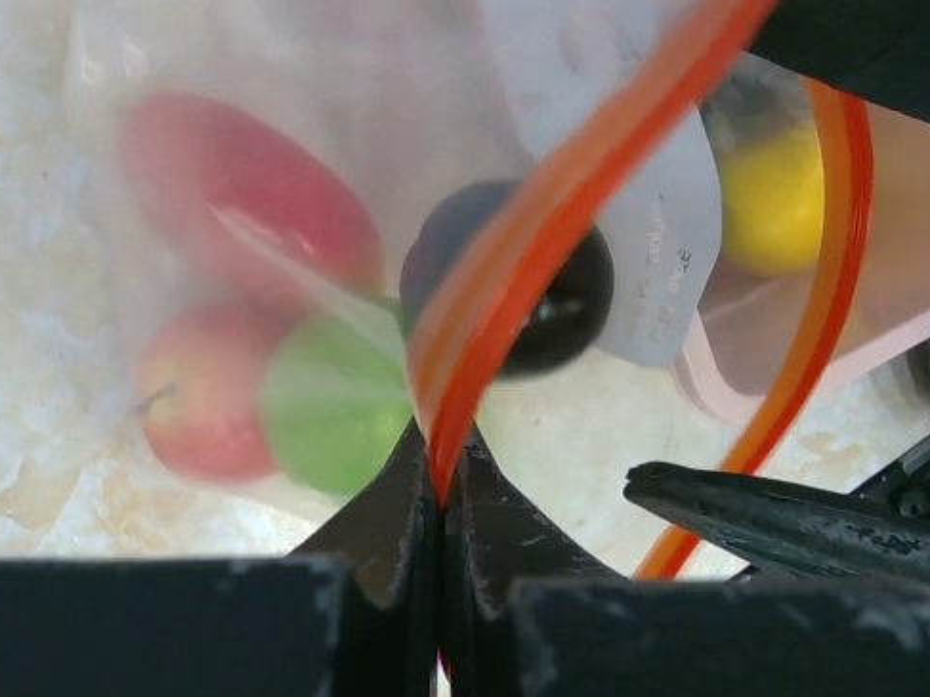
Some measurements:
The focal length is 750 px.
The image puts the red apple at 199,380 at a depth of 0.330 meters.
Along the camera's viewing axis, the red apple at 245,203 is 0.333 meters out.
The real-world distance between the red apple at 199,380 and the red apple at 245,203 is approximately 0.082 meters.
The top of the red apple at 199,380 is 0.031 meters above the table.
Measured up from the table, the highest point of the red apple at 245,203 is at 0.025 meters.
